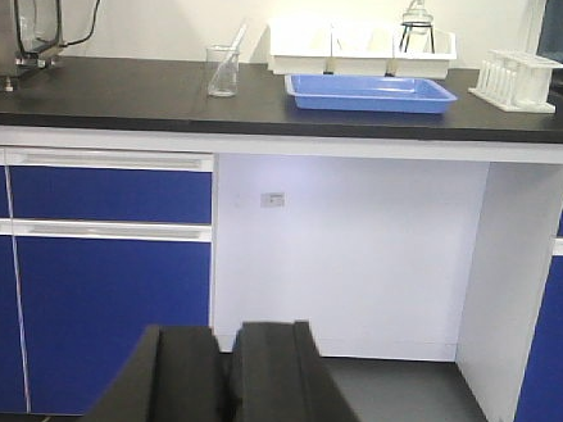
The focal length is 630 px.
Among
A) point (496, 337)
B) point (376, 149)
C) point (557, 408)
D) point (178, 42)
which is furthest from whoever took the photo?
point (178, 42)

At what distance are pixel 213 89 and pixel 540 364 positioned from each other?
888 mm

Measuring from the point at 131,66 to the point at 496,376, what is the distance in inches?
46.52

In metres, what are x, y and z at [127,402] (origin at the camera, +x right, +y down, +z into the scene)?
(-0.021, 0.026, 0.084)

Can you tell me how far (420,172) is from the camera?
158.0cm

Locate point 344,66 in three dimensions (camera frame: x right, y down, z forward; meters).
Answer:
(0.157, -0.368, 1.634)

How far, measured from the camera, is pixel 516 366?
4.645 feet

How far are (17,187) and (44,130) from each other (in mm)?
135

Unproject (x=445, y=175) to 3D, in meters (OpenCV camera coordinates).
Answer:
(0.396, -0.086, 1.590)

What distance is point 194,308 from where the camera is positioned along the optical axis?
4.204ft

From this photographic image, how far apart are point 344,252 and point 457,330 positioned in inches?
15.06

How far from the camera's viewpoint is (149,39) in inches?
70.34

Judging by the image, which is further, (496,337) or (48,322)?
(496,337)

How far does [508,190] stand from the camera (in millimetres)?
1466

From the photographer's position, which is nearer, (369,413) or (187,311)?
(187,311)

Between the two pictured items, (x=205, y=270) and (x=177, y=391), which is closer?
(x=177, y=391)

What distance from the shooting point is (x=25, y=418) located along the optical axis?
142.7 centimetres

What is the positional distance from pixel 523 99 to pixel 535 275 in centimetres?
35.5

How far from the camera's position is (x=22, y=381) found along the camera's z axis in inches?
51.51

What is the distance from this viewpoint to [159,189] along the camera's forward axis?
1185 millimetres

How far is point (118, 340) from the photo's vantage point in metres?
1.289

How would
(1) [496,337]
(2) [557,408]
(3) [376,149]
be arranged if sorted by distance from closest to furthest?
(3) [376,149]
(2) [557,408]
(1) [496,337]

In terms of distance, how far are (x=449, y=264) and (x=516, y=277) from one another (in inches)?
10.26
